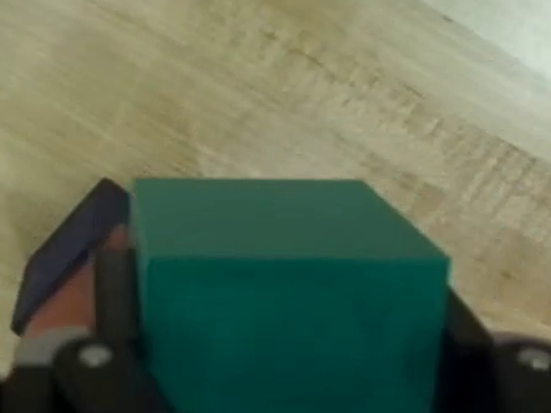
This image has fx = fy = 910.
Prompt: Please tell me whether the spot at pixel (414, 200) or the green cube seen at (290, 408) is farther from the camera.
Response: spot at pixel (414, 200)

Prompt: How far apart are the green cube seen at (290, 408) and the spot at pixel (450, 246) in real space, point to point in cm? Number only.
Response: 23.3

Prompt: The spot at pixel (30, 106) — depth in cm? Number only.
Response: 32.3

